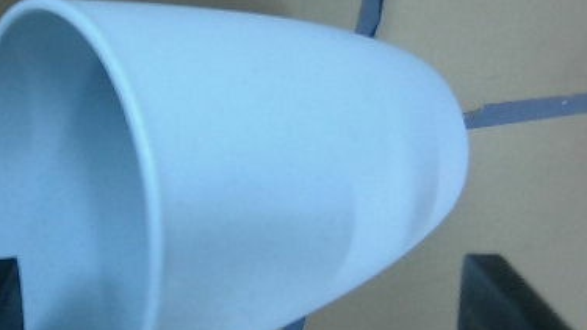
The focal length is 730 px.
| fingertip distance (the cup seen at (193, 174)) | 5.0 centimeters |
